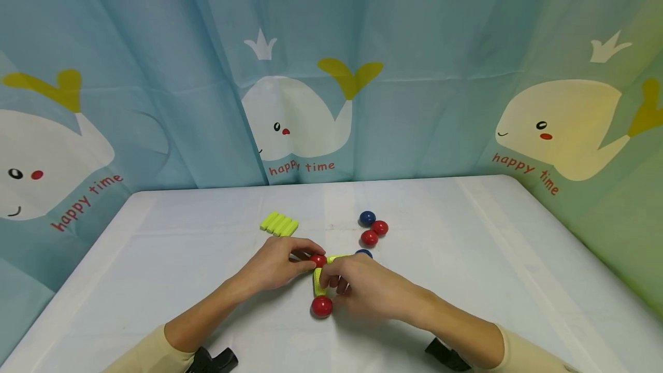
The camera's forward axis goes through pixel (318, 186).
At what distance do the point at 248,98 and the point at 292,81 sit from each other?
0.300 ft

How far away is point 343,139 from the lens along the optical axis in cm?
57.5

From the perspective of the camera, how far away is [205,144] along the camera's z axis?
54.9cm

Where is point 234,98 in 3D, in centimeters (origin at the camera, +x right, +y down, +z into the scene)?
(-16.3, -18.9, 47.8)

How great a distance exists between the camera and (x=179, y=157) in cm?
57.6

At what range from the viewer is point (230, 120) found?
50.6cm

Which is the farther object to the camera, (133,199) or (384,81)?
(133,199)

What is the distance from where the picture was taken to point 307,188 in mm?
641

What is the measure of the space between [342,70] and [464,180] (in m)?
0.47

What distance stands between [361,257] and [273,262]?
13.0 cm

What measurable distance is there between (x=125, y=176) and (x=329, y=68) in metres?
0.57

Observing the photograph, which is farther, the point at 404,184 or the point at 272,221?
the point at 404,184

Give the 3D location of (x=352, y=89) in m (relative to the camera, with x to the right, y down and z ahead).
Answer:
(0.066, -0.208, 0.479)

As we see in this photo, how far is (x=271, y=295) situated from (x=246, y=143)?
1.142 feet

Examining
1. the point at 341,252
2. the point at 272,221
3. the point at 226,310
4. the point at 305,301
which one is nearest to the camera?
the point at 226,310

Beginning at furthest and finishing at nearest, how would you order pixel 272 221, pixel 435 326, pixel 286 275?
pixel 272 221 > pixel 286 275 > pixel 435 326

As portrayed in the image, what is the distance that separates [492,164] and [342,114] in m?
0.46

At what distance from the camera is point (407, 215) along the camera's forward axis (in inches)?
21.98

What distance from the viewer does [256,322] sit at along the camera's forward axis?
39.6 centimetres

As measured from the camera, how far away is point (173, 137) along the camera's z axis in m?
0.53

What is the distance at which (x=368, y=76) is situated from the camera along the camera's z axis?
17.74 inches

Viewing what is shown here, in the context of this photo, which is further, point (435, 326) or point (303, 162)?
point (303, 162)

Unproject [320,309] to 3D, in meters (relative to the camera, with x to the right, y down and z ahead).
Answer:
(0.002, 0.217, 0.389)
